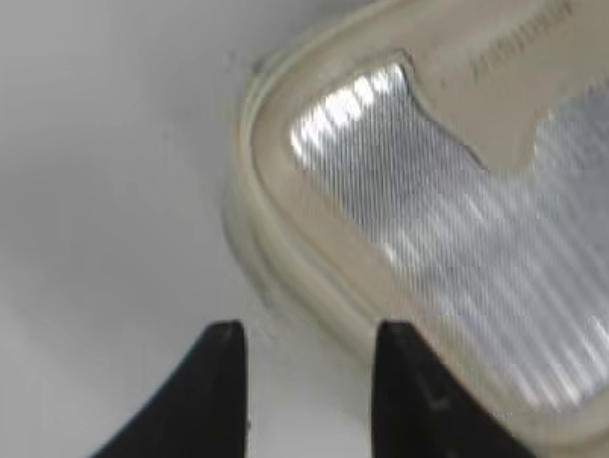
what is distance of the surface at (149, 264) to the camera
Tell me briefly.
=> From the lens, the surface at (149, 264) is about 36.4 centimetres away.
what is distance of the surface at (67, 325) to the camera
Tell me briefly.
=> From the lens, the surface at (67, 325) is about 35.7 centimetres away.
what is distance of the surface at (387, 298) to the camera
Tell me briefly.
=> From the lens, the surface at (387, 298) is about 22.5 centimetres away.
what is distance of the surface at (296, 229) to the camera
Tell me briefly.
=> From the lens, the surface at (296, 229) is about 22.3 centimetres away.
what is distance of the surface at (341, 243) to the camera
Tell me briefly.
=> From the lens, the surface at (341, 243) is about 22.5 centimetres away.
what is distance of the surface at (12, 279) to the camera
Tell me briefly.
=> From the lens, the surface at (12, 279) is about 35.9 centimetres away.
